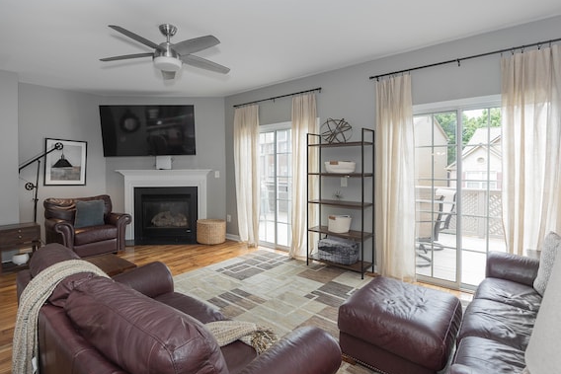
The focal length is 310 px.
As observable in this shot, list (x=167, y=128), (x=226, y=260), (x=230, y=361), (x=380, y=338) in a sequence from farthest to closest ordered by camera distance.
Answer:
(x=167, y=128) → (x=226, y=260) → (x=380, y=338) → (x=230, y=361)

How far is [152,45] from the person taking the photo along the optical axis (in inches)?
103

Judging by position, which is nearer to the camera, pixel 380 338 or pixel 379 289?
pixel 380 338

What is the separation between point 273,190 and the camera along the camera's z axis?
17.9 ft

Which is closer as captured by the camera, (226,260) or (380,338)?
(380,338)

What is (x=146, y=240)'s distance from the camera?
5.84 m

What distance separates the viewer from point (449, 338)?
1.87m

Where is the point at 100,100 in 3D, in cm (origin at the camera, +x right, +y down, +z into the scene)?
(-329, -159, 587)

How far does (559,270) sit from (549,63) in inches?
126

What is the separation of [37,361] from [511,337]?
7.95ft

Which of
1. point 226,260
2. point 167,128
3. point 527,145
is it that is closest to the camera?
point 527,145

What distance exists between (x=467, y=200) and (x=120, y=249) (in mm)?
5035

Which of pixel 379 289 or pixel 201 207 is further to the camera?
pixel 201 207

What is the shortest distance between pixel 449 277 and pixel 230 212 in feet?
12.9

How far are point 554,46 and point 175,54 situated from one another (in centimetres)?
341

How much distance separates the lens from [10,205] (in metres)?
4.53

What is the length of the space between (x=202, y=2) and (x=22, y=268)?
4.24 metres

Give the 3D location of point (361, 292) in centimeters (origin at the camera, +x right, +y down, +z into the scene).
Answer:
(61, 79, 228)

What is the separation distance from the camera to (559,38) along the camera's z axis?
274 centimetres

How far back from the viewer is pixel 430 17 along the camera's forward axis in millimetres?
2872

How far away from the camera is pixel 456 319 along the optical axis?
80.6 inches

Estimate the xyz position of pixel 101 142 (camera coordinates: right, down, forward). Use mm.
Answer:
(-3292, -813, 5881)

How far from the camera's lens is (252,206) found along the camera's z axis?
5541 millimetres
